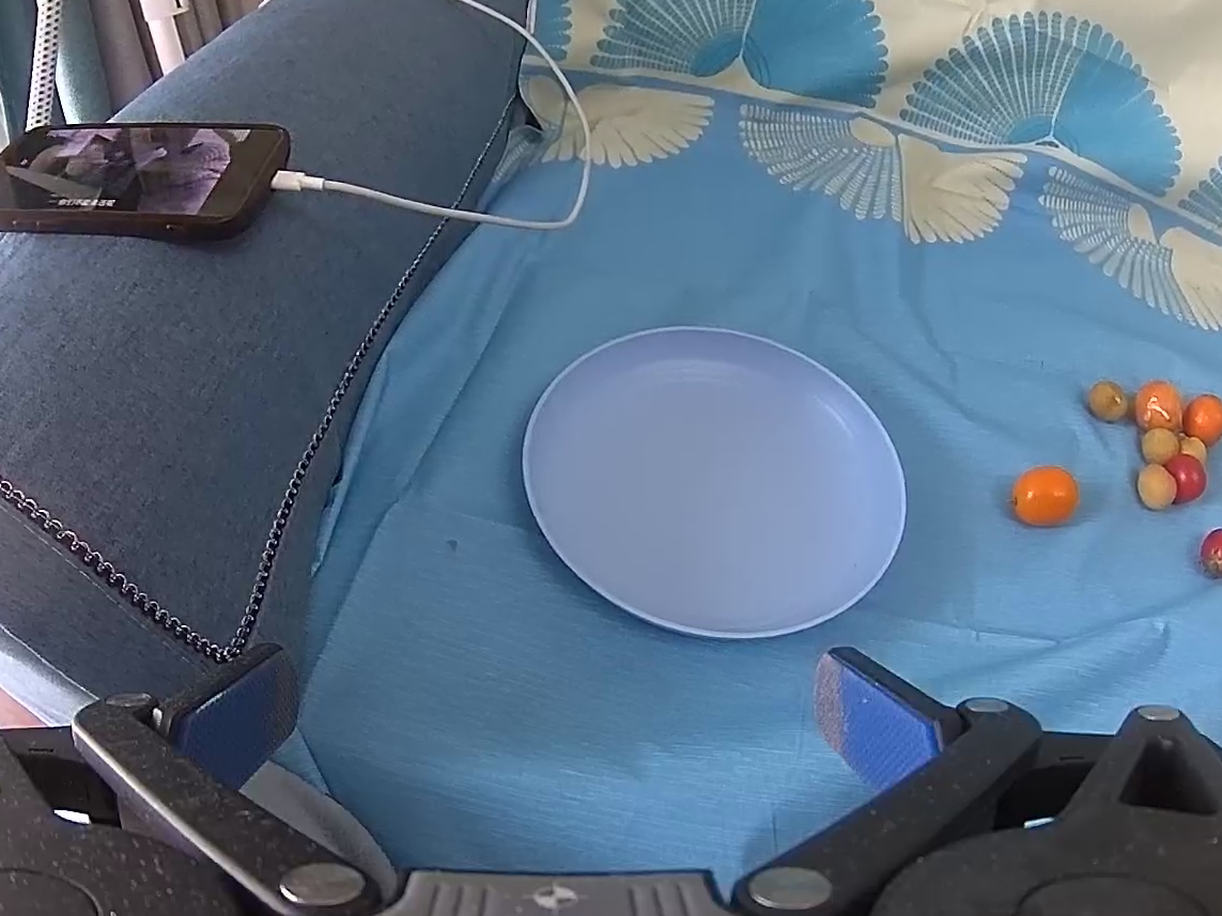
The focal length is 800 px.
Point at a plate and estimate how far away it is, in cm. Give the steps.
Location: (717, 482)
Endpoints: (523, 455), (905, 510)
Size in the image = √((905 − 523)² + (510 − 455)²) = 386 px
Physical size ≈ 19.2 cm
Distance = focal length × physical size ÷ size in the image = 800 × 19.2 ÷ 386 = 39.8 cm
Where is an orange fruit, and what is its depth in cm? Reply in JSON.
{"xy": [1043, 496], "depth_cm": 37.5}
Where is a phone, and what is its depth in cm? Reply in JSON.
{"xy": [70, 177], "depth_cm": 29.3}
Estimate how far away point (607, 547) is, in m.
0.371
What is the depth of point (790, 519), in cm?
38.2
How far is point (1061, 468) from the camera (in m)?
0.380
